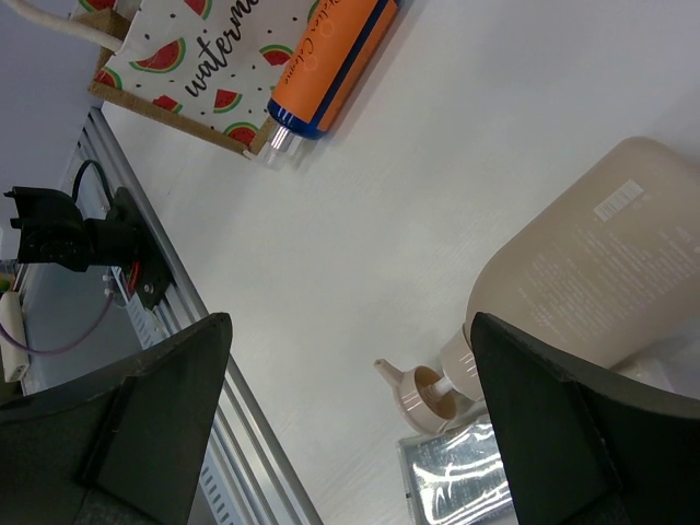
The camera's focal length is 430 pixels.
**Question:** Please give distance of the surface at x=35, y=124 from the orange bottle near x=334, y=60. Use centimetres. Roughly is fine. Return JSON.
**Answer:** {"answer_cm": 63}

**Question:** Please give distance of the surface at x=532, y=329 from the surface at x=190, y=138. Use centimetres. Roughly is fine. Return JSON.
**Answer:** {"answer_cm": 48}

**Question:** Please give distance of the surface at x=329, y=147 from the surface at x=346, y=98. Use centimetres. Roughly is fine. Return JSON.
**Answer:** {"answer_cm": 5}

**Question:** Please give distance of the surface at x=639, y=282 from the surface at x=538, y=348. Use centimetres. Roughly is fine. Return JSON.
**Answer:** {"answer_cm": 13}

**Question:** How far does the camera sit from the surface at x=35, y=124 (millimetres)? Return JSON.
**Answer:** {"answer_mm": 708}

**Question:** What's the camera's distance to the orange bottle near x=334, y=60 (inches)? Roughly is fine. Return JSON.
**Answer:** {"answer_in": 14}

